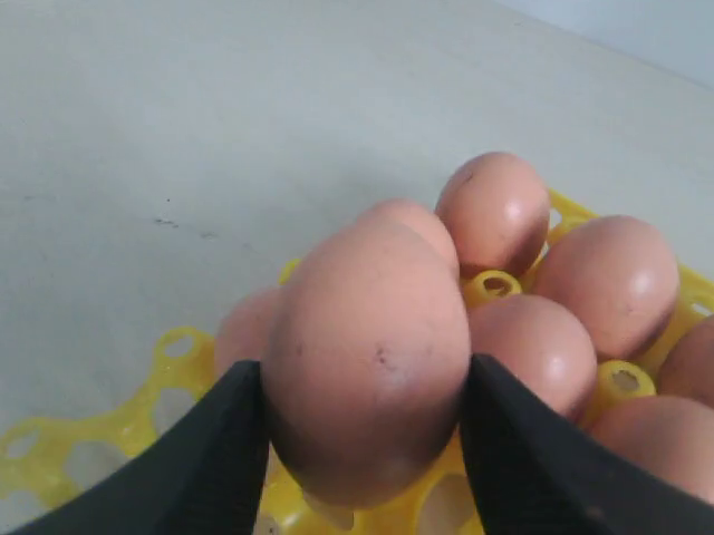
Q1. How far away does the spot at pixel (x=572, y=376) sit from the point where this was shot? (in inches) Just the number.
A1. 5.6

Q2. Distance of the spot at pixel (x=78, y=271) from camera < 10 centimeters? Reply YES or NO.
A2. NO

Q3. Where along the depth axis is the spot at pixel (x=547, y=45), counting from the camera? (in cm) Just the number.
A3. 42.8

